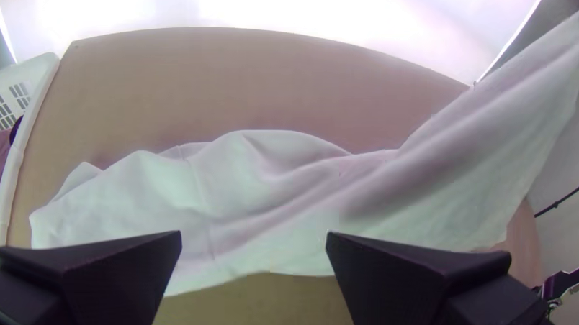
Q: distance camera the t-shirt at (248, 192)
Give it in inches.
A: approx. 7.7 inches
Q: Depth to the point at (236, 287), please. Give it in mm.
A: approx. 207 millimetres
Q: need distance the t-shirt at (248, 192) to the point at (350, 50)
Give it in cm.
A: approx. 41.6 centimetres
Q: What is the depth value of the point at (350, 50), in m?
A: approx. 0.476 metres
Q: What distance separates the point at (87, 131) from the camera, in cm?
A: approx. 23.2 centimetres
